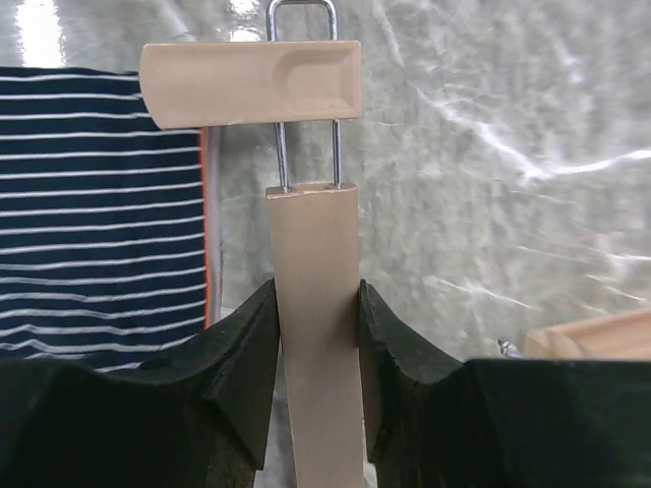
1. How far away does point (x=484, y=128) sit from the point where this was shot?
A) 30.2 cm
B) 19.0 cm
B) 19.0 cm
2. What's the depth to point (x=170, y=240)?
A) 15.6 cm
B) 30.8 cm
A) 15.6 cm
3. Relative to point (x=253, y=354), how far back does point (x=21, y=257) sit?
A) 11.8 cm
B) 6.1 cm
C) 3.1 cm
B) 6.1 cm
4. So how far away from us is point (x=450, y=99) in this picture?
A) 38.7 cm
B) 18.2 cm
B) 18.2 cm
